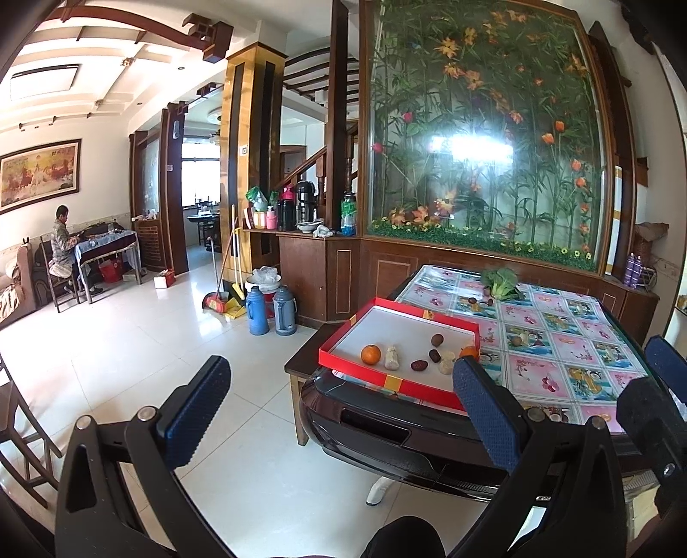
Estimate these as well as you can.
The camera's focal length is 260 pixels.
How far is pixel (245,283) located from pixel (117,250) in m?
Somewhere around 2.12 m.

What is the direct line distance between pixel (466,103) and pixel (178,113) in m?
They're about 3.46 m apart.

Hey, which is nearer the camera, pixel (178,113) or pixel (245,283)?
Pretty sure it's pixel (245,283).

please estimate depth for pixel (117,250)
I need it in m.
Roughly 2.44 m from the viewpoint.

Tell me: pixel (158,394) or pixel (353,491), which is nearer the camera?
Pixel (353,491) sits closer.

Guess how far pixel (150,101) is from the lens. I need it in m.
2.52 m.

